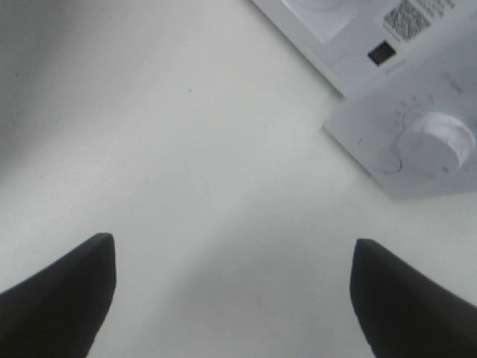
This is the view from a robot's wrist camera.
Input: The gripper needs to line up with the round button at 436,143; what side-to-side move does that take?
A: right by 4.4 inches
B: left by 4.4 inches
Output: A: right by 4.4 inches
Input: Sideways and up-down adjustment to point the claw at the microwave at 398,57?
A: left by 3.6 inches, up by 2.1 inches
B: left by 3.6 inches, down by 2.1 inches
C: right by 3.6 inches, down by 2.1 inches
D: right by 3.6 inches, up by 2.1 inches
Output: D: right by 3.6 inches, up by 2.1 inches
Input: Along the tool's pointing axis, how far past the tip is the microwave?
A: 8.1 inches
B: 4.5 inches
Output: B: 4.5 inches
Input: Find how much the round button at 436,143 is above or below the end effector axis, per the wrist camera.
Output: up by 0.4 inches
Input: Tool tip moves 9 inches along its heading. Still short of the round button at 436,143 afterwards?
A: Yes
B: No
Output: B: No
